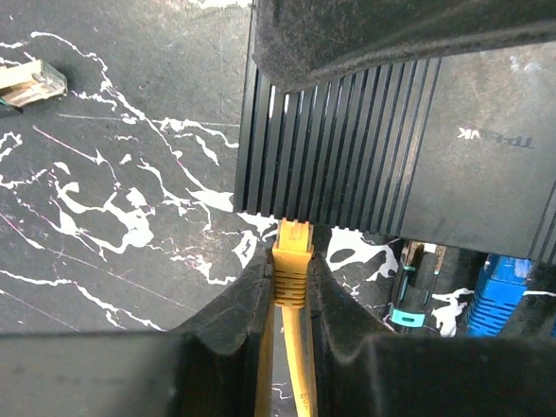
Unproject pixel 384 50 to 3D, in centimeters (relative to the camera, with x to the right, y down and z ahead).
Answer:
(1.9, -2.8, 7.2)

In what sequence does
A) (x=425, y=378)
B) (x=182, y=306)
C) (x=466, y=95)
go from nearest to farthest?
(x=425, y=378) < (x=466, y=95) < (x=182, y=306)

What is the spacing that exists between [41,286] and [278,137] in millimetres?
135

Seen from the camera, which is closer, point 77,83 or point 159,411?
point 159,411

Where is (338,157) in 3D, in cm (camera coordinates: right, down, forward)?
(1.8, -1.5, 11.8)

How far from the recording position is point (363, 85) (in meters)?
0.111

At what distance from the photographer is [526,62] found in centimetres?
10.3

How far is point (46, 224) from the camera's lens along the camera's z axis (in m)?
0.171

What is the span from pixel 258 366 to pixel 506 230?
0.280 feet

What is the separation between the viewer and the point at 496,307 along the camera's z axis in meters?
0.134

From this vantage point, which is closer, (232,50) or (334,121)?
(334,121)

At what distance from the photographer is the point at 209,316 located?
87mm

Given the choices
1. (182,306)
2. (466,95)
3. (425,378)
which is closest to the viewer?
(425,378)

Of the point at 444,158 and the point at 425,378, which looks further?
the point at 444,158

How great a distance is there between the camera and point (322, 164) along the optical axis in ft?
0.385

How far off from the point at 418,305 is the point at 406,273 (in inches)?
0.51

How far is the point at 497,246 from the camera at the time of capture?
4.55 inches

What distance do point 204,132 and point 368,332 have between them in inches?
3.79

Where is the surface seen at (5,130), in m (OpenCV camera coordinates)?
(-0.104, -0.030, 0.159)

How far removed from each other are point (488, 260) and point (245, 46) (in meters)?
0.108

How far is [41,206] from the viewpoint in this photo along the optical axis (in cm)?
16.8

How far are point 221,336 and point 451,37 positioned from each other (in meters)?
0.063

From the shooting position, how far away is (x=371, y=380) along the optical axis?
0.034 metres
